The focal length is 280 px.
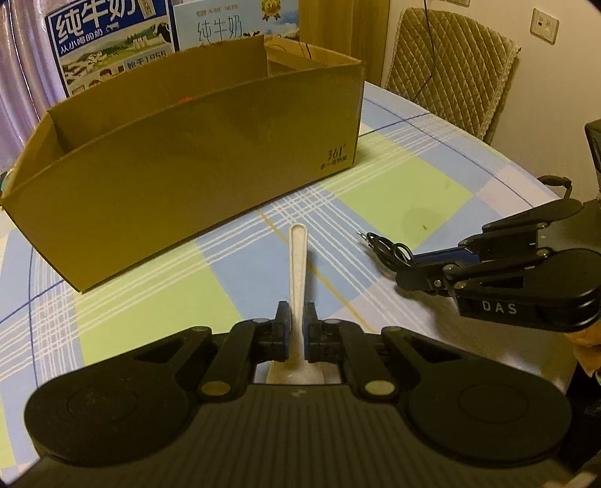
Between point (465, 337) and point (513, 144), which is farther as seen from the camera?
point (513, 144)

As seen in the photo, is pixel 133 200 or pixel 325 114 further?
pixel 325 114

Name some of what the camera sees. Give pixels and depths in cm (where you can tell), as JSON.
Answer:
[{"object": "open brown cardboard box", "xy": [210, 165], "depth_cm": 21.1}, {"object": "cream plastic spoon", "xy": [298, 262], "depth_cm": 18.8}, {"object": "cable", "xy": [387, 247]}]

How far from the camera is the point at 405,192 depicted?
0.293 meters

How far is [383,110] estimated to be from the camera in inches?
16.84

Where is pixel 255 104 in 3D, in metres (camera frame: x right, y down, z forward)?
(-0.033, -0.104, 0.195)

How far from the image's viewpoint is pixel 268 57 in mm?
344

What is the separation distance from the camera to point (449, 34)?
584 mm

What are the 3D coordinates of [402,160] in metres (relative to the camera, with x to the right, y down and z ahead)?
(0.134, -0.103, 0.334)

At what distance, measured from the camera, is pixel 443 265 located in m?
0.163

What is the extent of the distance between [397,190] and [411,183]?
2.5cm

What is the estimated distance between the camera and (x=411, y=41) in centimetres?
69.6

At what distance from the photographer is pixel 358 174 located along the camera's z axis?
314mm

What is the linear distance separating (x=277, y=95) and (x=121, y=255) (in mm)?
192

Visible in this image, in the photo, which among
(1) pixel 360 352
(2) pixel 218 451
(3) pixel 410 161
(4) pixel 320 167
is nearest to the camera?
(2) pixel 218 451

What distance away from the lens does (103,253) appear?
0.656 ft

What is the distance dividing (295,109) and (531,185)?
36.8cm

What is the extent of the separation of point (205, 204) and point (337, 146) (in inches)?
5.80
